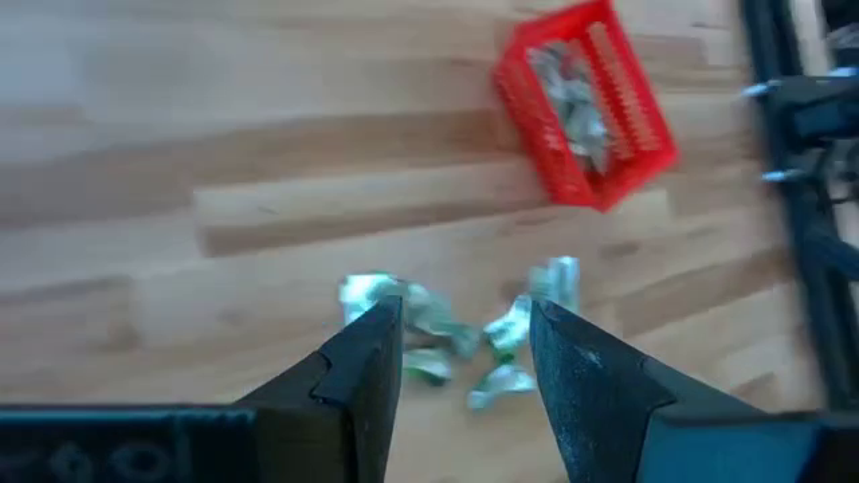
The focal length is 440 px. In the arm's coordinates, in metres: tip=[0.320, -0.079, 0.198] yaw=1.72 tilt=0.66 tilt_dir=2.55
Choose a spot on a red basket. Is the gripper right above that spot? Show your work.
Red basket: pixel (585, 24)
Going straight down, the gripper lands at: (308, 307)
Error right in the picture ≈ 0.218 m
Error up in the picture ≈ 0.239 m
Picture right, in the arm's axes = (cos(yaw), sin(yaw)) = (cos(1.72), sin(1.72)) = (-0.149, 0.989)
Picture up, in the arm's axes = (-sin(yaw), cos(yaw)) = (-0.989, -0.149)
Move = error right · picture right + error up · picture up = 0.218 · (-0.149, 0.989) + 0.239 · (-0.989, -0.149) = (-0.269, 0.180) m
New position = tip + move = (0.320, -0.079) + (-0.269, 0.180) = (0.051, 0.101) m
Distance to move = √((-0.269)² + 0.180²) = 0.324 m
Lined up (within 0.02 m)? 0.324 ≥ 0.02, so no
